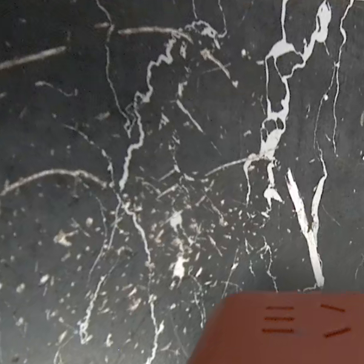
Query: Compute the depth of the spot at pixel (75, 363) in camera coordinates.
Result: 17.9 cm.
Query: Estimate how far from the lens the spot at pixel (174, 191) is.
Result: Depth: 19.0 cm.
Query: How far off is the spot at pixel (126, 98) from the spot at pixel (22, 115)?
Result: Roughly 3.6 cm in a straight line.
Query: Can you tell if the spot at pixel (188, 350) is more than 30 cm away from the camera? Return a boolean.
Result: false
